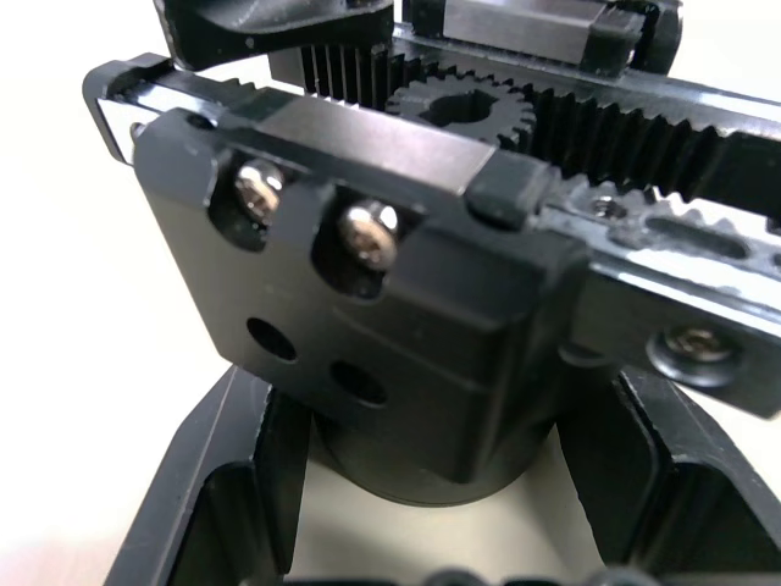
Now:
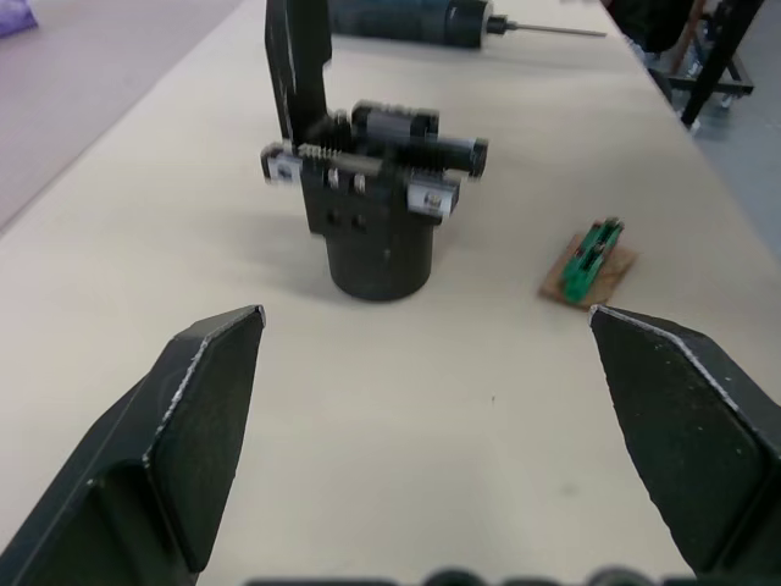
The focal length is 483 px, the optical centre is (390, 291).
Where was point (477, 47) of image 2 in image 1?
out of view
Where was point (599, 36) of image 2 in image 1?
out of view
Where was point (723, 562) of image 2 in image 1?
on the gripper
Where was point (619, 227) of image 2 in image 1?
out of view
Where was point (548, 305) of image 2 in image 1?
out of view
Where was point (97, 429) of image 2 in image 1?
on the gripper
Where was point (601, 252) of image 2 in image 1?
out of view
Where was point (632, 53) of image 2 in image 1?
out of view
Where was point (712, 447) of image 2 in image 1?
on the gripper
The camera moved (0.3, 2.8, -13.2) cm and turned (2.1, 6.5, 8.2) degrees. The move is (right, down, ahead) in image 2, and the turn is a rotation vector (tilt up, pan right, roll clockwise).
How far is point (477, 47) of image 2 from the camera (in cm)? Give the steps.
Match in image 1: out of view, so can't triangulate
Depth ≈ 41.2 cm
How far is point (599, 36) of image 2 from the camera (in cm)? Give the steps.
Match in image 1: out of view, so can't triangulate
Depth ≈ 43.4 cm
